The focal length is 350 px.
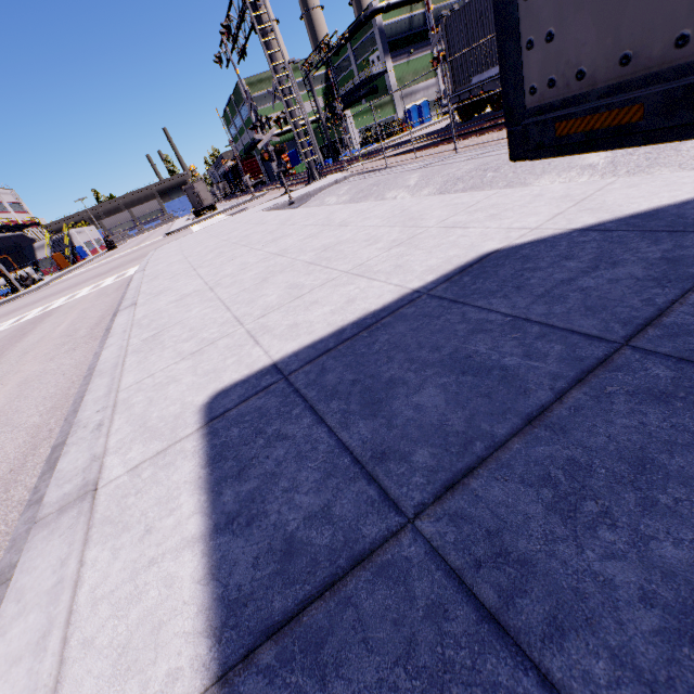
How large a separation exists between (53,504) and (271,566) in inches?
62.4

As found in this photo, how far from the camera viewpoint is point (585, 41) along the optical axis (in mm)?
939

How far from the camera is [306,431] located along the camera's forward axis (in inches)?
71.2

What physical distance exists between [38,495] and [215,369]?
1.51 m

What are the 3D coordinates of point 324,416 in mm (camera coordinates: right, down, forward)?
(-119, 374, 1854)

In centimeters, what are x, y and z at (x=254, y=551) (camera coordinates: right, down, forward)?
(-35, 78, 132)

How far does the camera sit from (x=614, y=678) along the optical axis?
2.49 feet

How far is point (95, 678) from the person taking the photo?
1129 millimetres

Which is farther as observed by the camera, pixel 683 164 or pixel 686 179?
pixel 683 164

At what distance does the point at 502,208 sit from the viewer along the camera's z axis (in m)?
3.85

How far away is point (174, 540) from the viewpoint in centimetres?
150

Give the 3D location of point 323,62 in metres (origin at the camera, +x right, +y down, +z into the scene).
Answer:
(-2.06, -25.21, 30.73)

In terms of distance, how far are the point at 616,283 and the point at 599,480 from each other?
1369mm

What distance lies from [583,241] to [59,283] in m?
35.0

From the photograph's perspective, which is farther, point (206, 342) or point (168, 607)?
point (206, 342)

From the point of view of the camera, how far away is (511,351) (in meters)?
1.78

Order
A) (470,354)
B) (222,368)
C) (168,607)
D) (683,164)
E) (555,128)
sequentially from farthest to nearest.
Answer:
1. (683,164)
2. (222,368)
3. (470,354)
4. (168,607)
5. (555,128)

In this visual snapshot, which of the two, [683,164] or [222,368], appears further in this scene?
[683,164]

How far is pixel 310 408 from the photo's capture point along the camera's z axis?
196 centimetres

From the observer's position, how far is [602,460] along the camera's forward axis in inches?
45.9

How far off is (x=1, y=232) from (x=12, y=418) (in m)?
70.7

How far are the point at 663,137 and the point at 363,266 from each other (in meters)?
3.01

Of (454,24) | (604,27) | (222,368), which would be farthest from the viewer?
(454,24)
